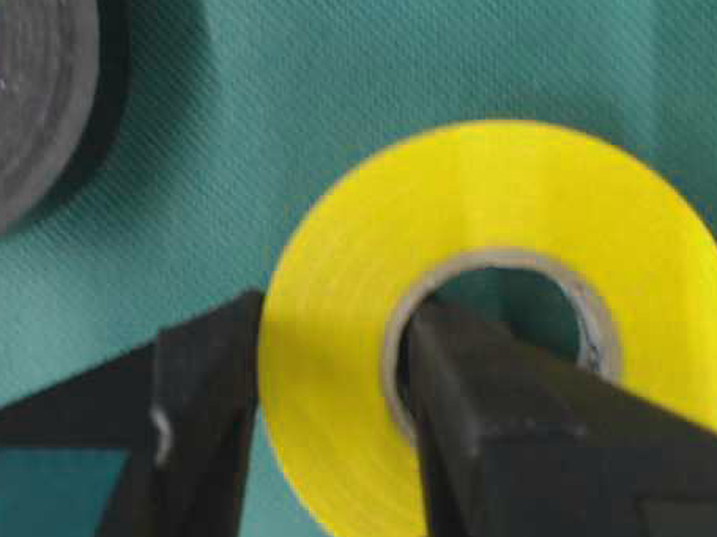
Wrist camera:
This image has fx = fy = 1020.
[request] Locate the yellow tape and estimate the distance from the camera (cm). Don't guess: give 'unknown' if it isn't shown.
[reply] column 547, row 202, 14.3 cm
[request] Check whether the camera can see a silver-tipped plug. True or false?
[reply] False.
[request] Depth of the black tape from the viewer? Reply in plain English. Don't guess: give 'unknown' if it isn't shown.
[reply] That's 15.2 cm.
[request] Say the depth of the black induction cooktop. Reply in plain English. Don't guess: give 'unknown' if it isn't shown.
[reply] unknown
